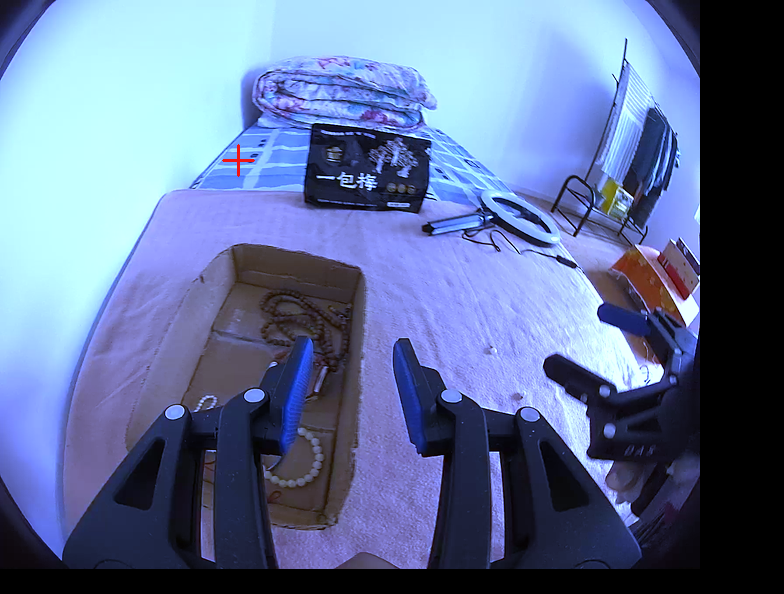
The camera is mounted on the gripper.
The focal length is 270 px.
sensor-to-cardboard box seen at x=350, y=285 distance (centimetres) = 31.0
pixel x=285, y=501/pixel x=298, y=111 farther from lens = pixel x=298, y=111
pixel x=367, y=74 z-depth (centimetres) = 81.3
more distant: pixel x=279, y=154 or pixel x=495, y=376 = pixel x=279, y=154
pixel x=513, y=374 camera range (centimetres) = 28.5
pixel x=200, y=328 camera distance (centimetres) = 25.2
